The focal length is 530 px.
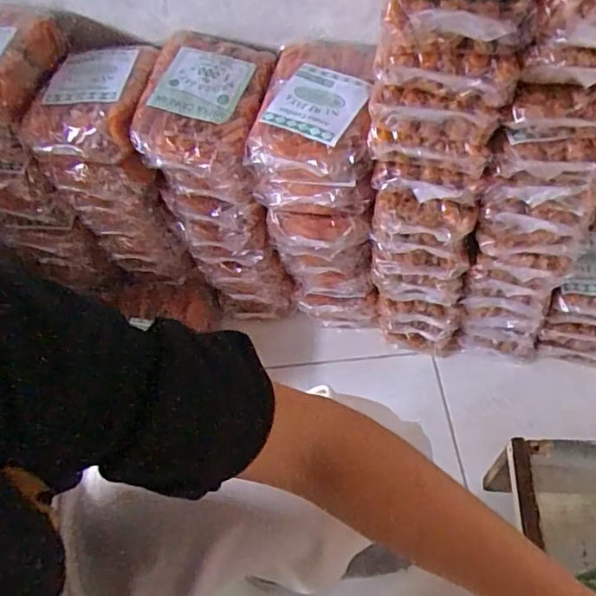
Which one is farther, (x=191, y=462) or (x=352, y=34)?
(x=352, y=34)

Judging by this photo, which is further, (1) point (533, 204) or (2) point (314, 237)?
(2) point (314, 237)

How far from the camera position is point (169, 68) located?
639 millimetres

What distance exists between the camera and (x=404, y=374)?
84.0 cm

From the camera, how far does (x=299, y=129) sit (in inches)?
22.57

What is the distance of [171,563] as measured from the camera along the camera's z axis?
0.41 meters

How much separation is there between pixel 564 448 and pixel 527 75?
0.39m

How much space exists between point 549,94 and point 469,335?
0.41 meters

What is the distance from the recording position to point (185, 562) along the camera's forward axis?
41.4 centimetres

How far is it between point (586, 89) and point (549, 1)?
102mm

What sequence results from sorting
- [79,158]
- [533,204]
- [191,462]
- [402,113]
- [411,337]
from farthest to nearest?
[411,337] → [79,158] → [533,204] → [402,113] → [191,462]

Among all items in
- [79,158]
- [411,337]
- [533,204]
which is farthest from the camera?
[411,337]

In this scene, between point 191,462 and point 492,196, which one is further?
point 492,196

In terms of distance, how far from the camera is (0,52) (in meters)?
0.60

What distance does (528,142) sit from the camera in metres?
0.51

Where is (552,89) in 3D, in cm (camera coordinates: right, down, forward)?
(22.6, -18.5, 47.4)

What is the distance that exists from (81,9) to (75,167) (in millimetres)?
209

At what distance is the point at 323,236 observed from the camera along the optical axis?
64.9 cm

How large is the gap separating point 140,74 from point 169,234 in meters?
0.22

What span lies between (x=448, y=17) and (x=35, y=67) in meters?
0.49

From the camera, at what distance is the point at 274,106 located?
59.0 centimetres

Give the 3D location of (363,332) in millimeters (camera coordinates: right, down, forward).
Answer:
(107, 56, 868)

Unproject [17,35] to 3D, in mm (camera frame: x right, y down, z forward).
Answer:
(-331, -309, 629)
